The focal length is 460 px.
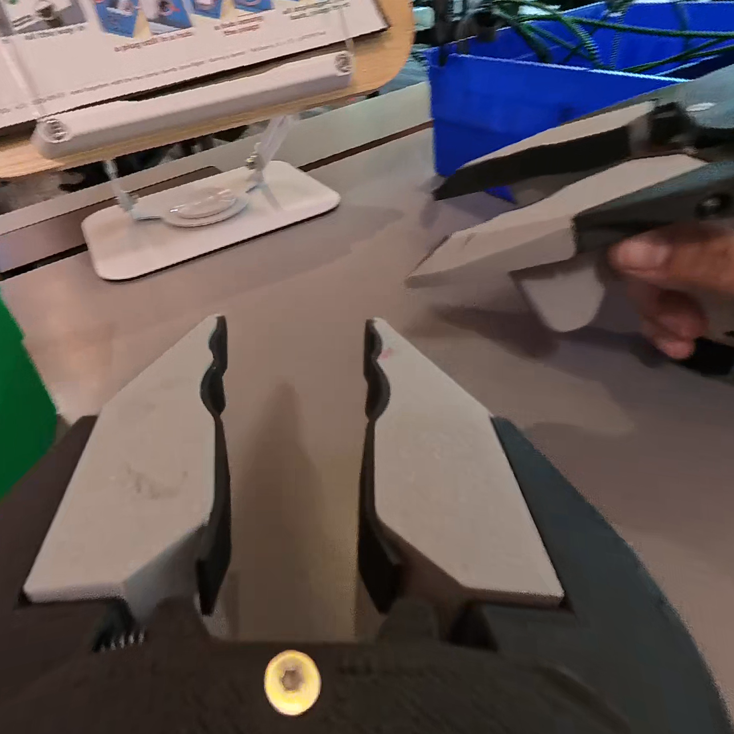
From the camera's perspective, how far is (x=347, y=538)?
0.616 ft

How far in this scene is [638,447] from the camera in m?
0.22

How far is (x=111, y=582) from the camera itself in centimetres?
5.9

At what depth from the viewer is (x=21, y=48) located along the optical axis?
237 millimetres

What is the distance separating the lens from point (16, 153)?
0.807ft

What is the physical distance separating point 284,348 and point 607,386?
17.0cm

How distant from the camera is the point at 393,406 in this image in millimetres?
97

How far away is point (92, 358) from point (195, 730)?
286 millimetres

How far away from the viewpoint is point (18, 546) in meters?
0.06

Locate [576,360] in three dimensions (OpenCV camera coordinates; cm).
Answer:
(10.6, -0.4, 26.2)

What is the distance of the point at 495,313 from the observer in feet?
0.96

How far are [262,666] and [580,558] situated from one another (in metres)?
0.05

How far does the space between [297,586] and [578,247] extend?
0.533ft

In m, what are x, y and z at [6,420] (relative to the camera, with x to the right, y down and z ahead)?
(-0.158, 0.023, 0.178)

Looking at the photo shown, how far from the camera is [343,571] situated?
0.586ft

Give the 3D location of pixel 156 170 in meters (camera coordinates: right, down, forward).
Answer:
(-0.265, -0.244, 0.533)
